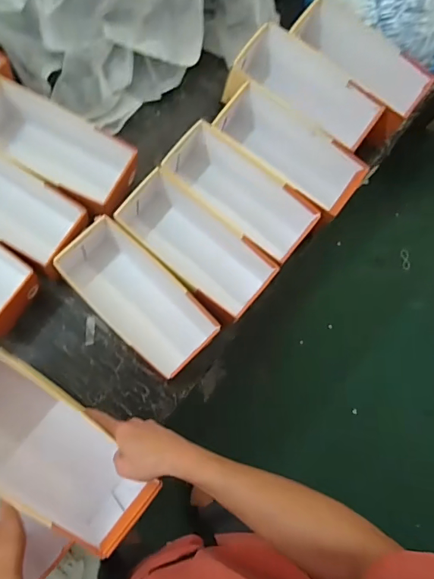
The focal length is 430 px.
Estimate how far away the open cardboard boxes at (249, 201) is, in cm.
82.4
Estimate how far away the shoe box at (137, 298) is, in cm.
76.2
